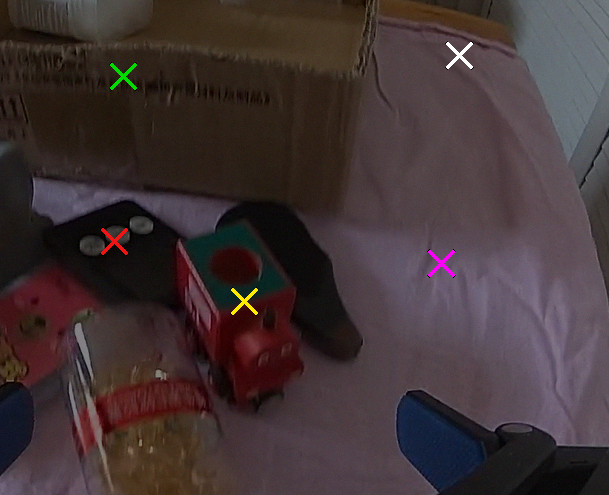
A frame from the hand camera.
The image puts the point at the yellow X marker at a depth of 17 cm.
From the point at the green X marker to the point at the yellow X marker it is 11 cm.
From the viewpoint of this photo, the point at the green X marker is 22 cm away.
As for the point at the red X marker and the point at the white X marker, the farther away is the point at the white X marker.
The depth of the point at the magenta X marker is 26 cm.
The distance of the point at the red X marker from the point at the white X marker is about 30 cm.
